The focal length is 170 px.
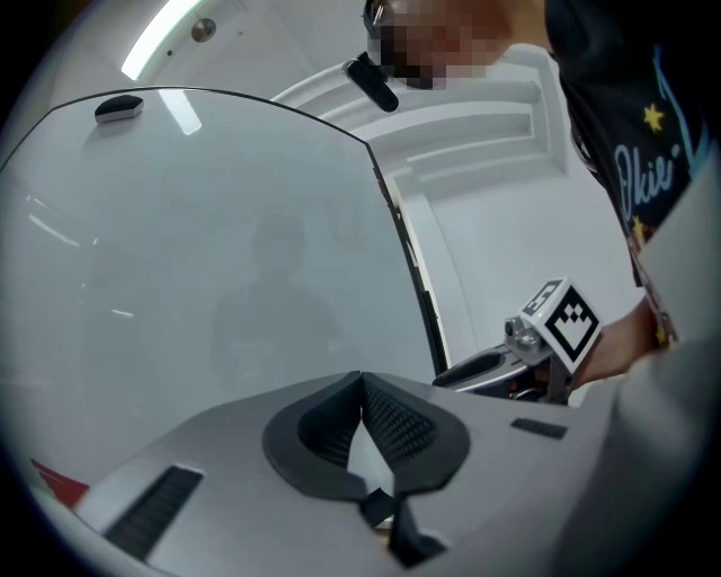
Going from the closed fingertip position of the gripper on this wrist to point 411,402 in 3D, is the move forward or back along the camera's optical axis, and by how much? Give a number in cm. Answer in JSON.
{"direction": "back", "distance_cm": 4.3}

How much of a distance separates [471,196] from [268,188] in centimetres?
84.9

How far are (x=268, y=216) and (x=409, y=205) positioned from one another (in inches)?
26.44

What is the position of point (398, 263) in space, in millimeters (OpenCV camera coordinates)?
(83, -55, 366)

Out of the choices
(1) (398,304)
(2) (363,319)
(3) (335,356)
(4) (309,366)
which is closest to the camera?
(4) (309,366)

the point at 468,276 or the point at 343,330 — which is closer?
the point at 343,330

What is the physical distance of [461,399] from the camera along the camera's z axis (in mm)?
61

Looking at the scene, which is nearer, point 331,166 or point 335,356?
point 335,356

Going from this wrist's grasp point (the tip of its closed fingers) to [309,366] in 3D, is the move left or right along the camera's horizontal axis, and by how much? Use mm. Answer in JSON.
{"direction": "left", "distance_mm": 70}

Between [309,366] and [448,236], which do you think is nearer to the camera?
[309,366]

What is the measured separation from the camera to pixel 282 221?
231mm

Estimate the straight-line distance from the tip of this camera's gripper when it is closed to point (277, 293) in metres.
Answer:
0.15

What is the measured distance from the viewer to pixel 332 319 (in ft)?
0.76

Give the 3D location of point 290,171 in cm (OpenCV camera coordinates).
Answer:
(-13.1, -21.8, 26.9)

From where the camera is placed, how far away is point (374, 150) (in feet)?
2.67

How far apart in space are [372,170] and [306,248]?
1.255ft

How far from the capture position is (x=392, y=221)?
413 mm

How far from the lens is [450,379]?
194 mm

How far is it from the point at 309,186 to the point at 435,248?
543 millimetres

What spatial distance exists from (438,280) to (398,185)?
50.8cm

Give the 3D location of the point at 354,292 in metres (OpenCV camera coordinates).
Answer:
(-0.010, 0.007, 0.269)

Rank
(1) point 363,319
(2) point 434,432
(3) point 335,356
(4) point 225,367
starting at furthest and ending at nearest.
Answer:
(1) point 363,319, (3) point 335,356, (4) point 225,367, (2) point 434,432

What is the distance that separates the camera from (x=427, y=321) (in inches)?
14.08

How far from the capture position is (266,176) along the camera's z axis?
235mm

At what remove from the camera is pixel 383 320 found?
28.7 centimetres

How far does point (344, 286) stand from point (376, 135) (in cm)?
95.1

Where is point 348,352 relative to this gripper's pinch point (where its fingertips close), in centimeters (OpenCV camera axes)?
(-2.5, 3.7, 12.0)
